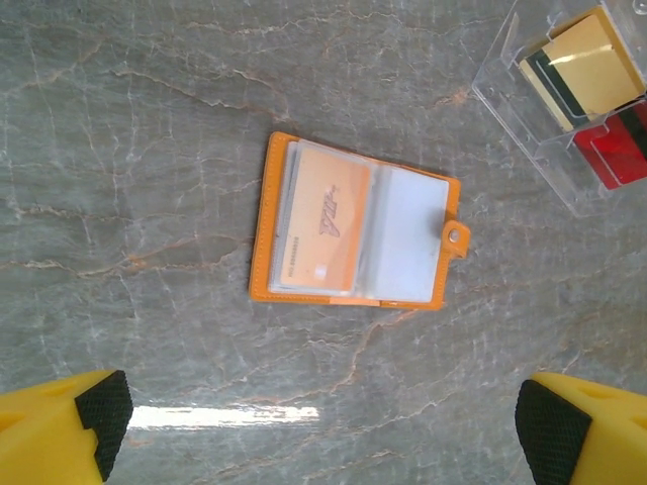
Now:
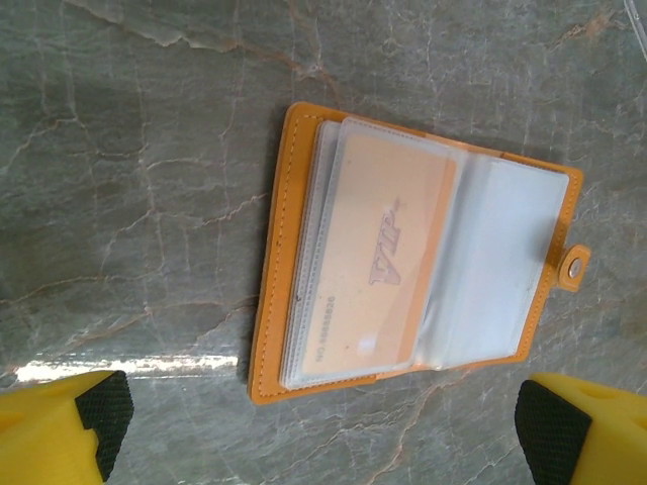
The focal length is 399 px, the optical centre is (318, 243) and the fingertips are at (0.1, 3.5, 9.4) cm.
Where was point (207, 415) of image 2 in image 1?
[225, 308]
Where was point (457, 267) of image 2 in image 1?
[378, 233]
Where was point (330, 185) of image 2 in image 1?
[293, 174]
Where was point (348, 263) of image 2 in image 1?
[305, 218]
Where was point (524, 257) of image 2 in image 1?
[425, 232]
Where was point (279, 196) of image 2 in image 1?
[266, 179]
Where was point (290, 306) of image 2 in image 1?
[273, 241]
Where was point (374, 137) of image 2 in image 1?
[317, 150]
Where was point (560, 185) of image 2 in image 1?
[443, 187]
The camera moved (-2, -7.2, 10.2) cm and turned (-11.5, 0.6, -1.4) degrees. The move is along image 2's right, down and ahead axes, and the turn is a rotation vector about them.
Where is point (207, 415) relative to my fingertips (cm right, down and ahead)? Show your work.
In image 1: (225, 308)
Lens distortion: small
With the camera's turn undone = (225, 308) rotated by (11.5, -0.6, 1.4) degrees = (221, 225)
Disparity in y = 225 - 415 = -190 px
Pixels from centre = 225 - 243 = -18 px
Depth = (focal length * move down - pixels from centre * move ahead) / disparity = (399 * (-7.2) - (-18) * 10.2) / (-190) = (-2872.8 - (-183.6)) / (-190) = -2689.2 / (-190) = 14.2 cm
Right of the camera = (x - centre x) * depth / focal length = (207 - 318) * 14.2 / 399 = -4.0 cm
Down from the camera = (y - centre y) * depth / focal length = (415 - 243) * 14.2 / 399 = 6.1 cm
From the fingertips = (right, down, depth) - fingertips = (-4.0, 6.1, 14.2) - (0.1, 3.5, 9.4) = (-4.1, 2.6, 4.8) cm
Is that point where the fingertips would close? no
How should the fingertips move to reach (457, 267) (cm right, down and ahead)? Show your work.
In image 1: (378, 233)
Lens distortion: small
With the camera's turn undone = (378, 233) rotated by (11.5, -0.6, 1.4) degrees = (376, 153)
Disparity in y = 153 - 267 = -114 px
Pixels from centre = 153 - 243 = -90 px
Depth = (focal length * move down - pixels from centre * move ahead) / disparity = (399 * (-7.2) - (-90) * 10.2) / (-114) = (-2872.8 - (-918)) / (-114) = -1954.8 / (-114) = 17.1 cm
Right of the camera = (x - centre x) * depth / focal length = (457 - 318) * 17.1 / 399 = 6.0 cm
Down from the camera = (y - centre y) * depth / focal length = (267 - 243) * 17.1 / 399 = 1.0 cm
From the fingertips = (right, down, depth) - fingertips = (6.0, 1.0, 17.1) - (0.1, 3.5, 9.4) = (5.9, -2.5, 7.7) cm
Is that point where the fingertips would close? no
